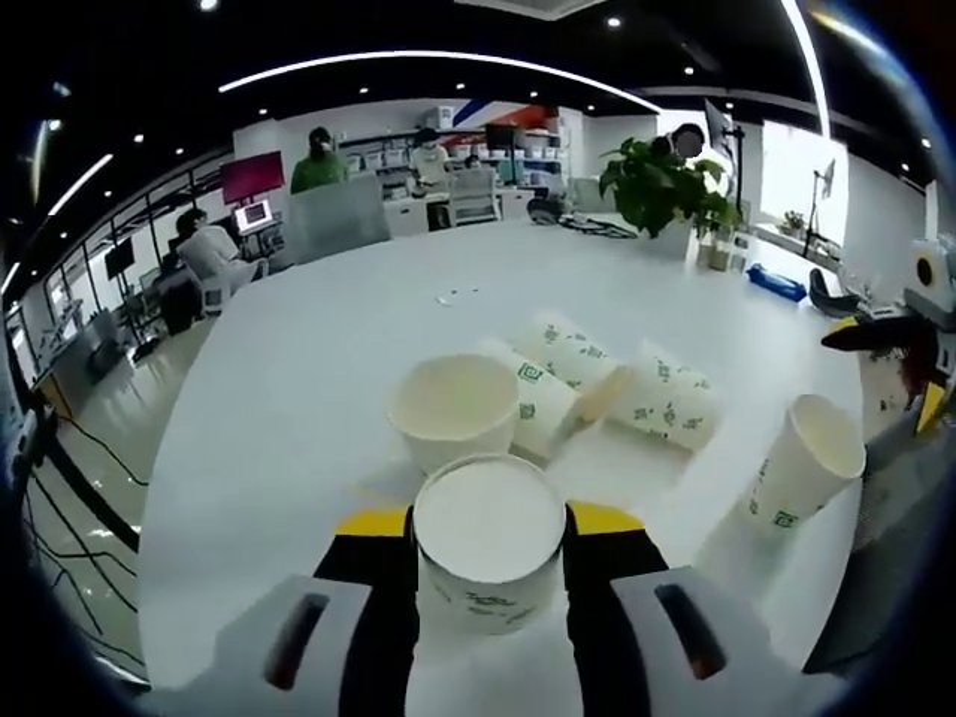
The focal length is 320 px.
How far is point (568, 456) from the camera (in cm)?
22.4
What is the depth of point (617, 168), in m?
0.639
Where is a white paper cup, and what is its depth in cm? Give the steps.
Pixel: (453, 411)
Endpoints: (395, 426), (517, 392)
Size in pixels = √((517 − 395)² + (426 − 392)²) = 127 px
Actual size ≈ 6.5 cm
Depth = focal length × actual size ÷ size in pixels = 320 × 6.5 ÷ 127 = 16.4 cm
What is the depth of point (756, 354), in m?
0.310
